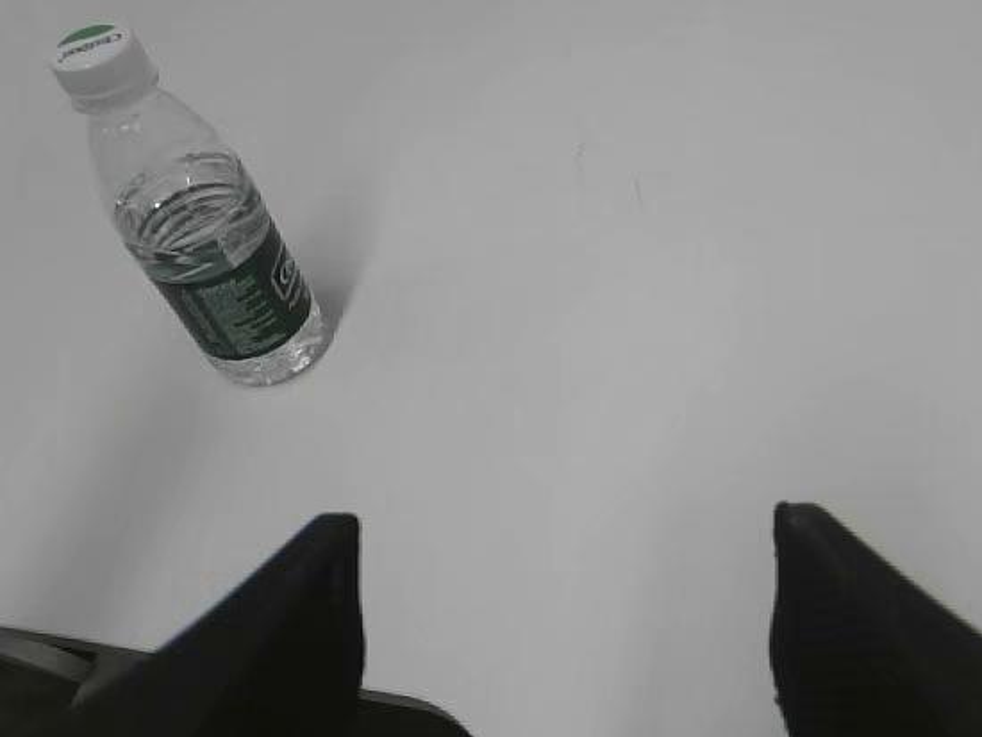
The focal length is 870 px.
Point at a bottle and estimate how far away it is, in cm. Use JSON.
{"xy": [211, 252], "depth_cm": 34.8}
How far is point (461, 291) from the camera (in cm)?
45.8
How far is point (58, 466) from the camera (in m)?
0.415
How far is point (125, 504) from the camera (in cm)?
39.9
